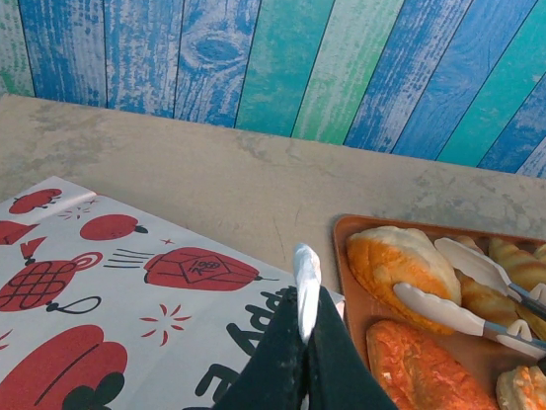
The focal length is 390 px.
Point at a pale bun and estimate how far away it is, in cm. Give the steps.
Pixel: (395, 257)
Edges: (381, 301), (435, 248)
Size in pixels = sqrt((435 - 381)**2 + (301 - 248)**2) = 76 px
True size ~ 8.6 cm
Distance from the camera = focal length * true size / size in pixels = 390 * 8.6 / 76 = 44.1 cm
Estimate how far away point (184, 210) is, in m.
0.459
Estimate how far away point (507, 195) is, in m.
0.681
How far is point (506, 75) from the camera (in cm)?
62.2
